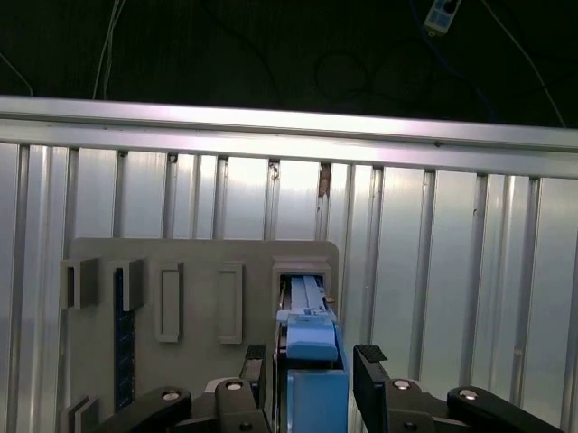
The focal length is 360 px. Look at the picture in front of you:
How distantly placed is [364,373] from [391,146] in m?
0.19

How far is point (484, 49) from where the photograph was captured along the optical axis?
1.08 m

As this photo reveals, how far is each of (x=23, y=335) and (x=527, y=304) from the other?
401mm

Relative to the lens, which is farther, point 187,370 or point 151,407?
point 187,370

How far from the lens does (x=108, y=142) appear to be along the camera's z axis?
281 mm

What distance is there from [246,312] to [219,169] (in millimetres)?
113

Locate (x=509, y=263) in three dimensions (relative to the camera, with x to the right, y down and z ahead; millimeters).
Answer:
(172, 33, 275)

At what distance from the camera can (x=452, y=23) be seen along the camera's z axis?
108.4 centimetres

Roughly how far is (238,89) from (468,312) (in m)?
1.01

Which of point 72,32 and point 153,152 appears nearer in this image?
point 153,152

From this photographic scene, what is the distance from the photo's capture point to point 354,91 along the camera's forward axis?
1100mm

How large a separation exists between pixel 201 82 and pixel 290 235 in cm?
98.7

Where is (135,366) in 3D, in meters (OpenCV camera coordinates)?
(-0.117, 0.112, 0.275)

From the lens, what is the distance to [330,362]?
124mm

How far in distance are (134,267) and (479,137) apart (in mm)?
275

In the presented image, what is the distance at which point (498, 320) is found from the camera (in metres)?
0.28

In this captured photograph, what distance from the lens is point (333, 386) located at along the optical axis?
0.12 metres

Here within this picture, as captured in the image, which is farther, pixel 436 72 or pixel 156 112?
pixel 436 72

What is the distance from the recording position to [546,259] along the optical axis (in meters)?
0.27

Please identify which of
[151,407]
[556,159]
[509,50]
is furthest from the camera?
[509,50]

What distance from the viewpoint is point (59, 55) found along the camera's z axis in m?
1.14

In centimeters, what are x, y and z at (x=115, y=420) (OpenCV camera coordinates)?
(-4.5, 5.3, 9.3)

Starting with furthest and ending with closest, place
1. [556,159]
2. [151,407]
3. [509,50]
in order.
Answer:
[509,50] → [556,159] → [151,407]
